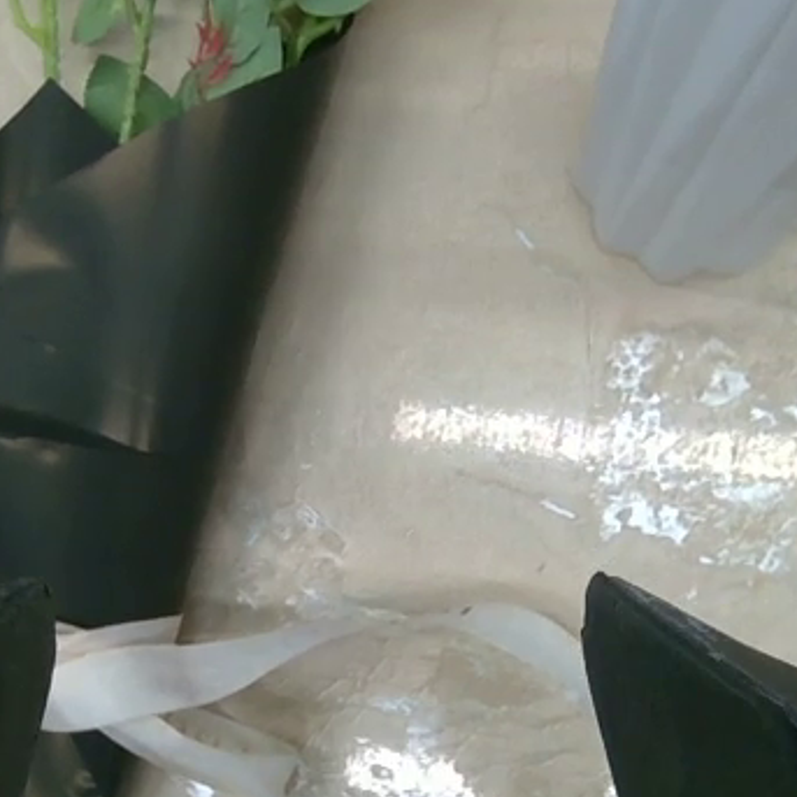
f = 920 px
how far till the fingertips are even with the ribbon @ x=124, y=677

Around 5.8 centimetres.

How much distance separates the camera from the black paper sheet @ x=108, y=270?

Around 29.3 centimetres.

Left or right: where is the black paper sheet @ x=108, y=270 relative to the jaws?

Left.

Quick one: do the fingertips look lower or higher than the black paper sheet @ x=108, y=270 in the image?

Lower.

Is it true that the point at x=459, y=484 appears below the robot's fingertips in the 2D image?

No.

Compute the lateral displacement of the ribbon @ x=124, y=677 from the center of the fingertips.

Left 6.3 centimetres.

